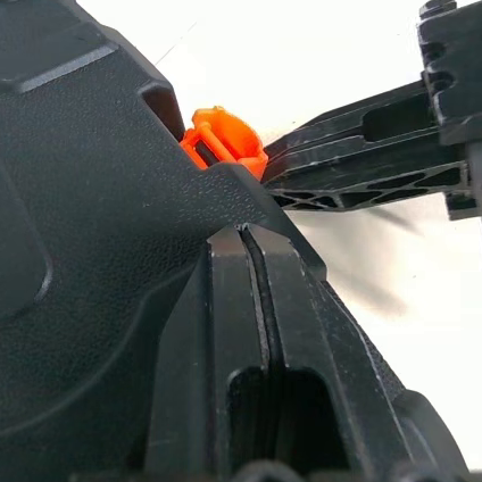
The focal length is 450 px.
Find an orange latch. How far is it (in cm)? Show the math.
Location: (222, 138)
Opposite edges: (191, 128), (265, 163)
Apparent span = √((265 - 191)² + (163 - 128)²) = 82 px
Real span ≈ 2.7 cm
Depth = focal length × real span / apparent span = 450 × 2.7 / 82 = 14.8 cm
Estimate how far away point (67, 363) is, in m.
0.092
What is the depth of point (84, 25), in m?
0.153
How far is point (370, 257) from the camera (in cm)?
15.7
